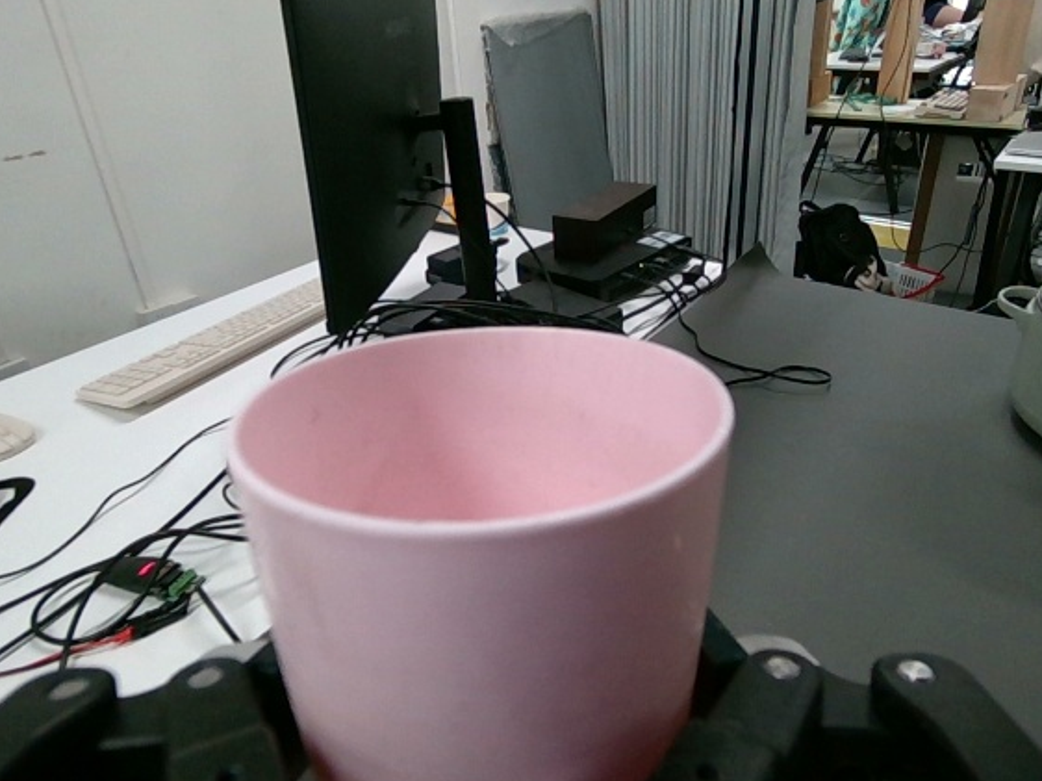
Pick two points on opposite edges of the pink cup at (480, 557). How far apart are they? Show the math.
Actual size ≈ 5.8 cm
Endpoints: (254, 557), (712, 557)
Size in the image = 712 - 254 = 458 px
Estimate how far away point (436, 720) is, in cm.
8.3
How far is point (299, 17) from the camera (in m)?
0.602
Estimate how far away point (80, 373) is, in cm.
100.0
